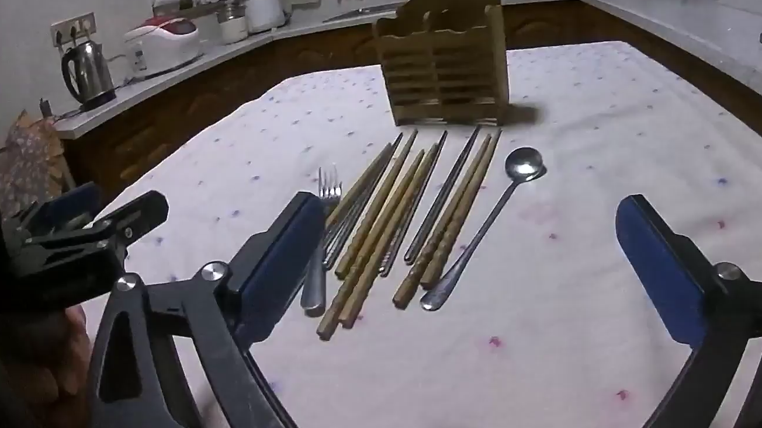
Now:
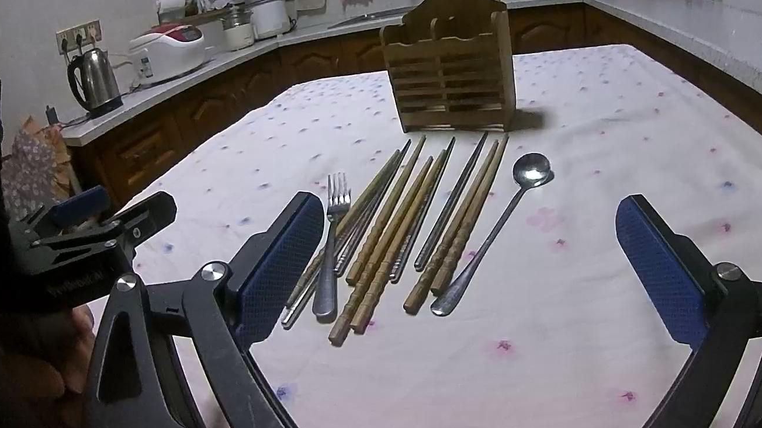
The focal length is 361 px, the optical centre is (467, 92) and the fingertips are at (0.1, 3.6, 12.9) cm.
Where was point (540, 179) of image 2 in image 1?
[533, 173]
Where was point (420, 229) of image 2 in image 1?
[410, 223]
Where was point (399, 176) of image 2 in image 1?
[390, 169]
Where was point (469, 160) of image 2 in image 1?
[461, 154]
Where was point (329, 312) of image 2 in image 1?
[317, 305]
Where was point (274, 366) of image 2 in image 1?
[267, 363]
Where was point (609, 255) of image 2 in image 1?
[604, 249]
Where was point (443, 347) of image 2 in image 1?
[433, 343]
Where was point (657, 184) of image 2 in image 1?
[651, 180]
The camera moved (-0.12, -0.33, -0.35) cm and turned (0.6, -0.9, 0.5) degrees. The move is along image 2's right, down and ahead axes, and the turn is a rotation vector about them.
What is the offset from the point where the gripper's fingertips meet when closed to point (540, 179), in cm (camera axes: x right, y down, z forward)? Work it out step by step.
Same point in image 1: (533, 173)
Lens distortion: small
Without the rotation = (533, 173) rotated by (-0.6, 0.9, -0.5) degrees = (540, 177)
Disparity in y = 177 - 179 = -2 px, too small to triangulate
Depth: about 30.7 cm
Right of the camera: about 6.5 cm
Down from the camera: about 7.6 cm
From the fingertips = (right, down, depth) - fingertips = (6.5, 7.6, 30.7) - (0.1, 3.6, 12.9) = (6.4, 4.0, 17.8) cm
Is that point where the fingertips would close? no
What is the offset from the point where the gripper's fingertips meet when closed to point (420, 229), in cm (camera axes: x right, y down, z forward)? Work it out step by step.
Same point in image 1: (410, 223)
Lens distortion: small
Without the rotation = (410, 223) rotated by (-0.6, 0.9, -0.5) degrees = (417, 227)
Disparity in x = 417 - 420 = -3 px, too small to triangulate
Depth: about 27.0 cm
Right of the camera: about -3.7 cm
Down from the camera: about 10.9 cm
From the fingertips = (right, down, depth) - fingertips = (-3.7, 10.9, 27.0) - (0.1, 3.6, 12.9) = (-3.8, 7.3, 14.1) cm
Is that point where the fingertips would close? no
